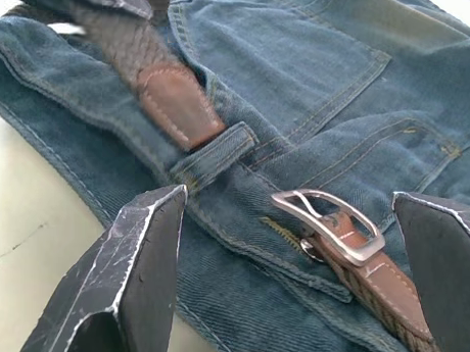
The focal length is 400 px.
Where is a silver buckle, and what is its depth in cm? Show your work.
Pixel: (358, 256)
Opposite edges: (294, 190), (375, 253)
Span in the image = sqrt((375 - 294)^2 + (253 - 190)^2) = 103 px
Physical span ≈ 4.3 cm
Distance = focal length * physical span / span in the image = 400 * 4.3 / 103 = 16.7 cm
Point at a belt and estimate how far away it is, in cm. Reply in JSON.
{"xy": [334, 241], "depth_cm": 15.6}
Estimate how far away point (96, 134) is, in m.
0.174
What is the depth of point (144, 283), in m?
0.069
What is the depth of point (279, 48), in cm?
28.7
